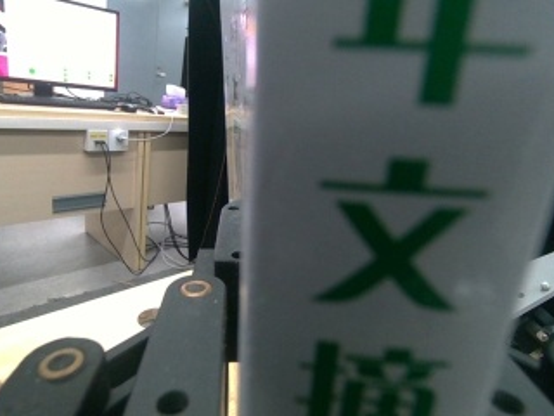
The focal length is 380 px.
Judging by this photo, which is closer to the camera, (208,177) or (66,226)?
(208,177)

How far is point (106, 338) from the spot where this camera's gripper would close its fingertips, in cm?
39.4

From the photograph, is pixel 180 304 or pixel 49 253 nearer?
pixel 180 304

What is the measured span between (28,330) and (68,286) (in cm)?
125.8

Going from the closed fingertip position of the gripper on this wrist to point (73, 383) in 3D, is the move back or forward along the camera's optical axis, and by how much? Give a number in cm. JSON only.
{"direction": "back", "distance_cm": 5.6}

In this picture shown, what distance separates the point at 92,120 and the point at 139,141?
216 millimetres

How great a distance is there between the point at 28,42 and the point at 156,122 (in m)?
0.592

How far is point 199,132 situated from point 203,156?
0.324 ft

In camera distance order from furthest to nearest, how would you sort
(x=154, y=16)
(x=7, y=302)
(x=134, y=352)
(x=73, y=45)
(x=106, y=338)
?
(x=154, y=16) → (x=73, y=45) → (x=7, y=302) → (x=106, y=338) → (x=134, y=352)

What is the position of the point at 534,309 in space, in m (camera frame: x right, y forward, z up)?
(0.192, 0.296, -0.076)

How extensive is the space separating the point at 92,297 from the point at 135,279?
0.215 meters

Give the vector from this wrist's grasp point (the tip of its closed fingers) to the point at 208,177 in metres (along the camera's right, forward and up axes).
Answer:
(-0.287, 1.427, 0.132)

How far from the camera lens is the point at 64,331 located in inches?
16.50

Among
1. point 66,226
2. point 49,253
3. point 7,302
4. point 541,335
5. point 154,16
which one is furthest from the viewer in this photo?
point 154,16

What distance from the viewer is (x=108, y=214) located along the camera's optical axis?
1.643 meters

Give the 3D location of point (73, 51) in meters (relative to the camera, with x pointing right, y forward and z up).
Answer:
(-0.881, 1.547, 0.680)

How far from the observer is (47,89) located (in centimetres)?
157.3

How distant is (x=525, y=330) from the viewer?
31.0 cm

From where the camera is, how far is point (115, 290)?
60.59 inches

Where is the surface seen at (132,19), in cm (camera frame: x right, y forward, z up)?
(-158.3, 396.2, 205.9)

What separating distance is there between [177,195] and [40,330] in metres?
1.378

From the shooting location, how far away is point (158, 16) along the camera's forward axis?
416.2 cm

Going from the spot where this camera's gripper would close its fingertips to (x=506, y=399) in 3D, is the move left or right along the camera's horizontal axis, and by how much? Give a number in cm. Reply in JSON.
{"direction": "right", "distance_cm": 3.4}

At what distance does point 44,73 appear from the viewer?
1.498 meters

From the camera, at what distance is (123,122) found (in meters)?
1.450

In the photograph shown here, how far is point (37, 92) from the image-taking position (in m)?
1.554

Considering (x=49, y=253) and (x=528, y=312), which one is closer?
(x=528, y=312)
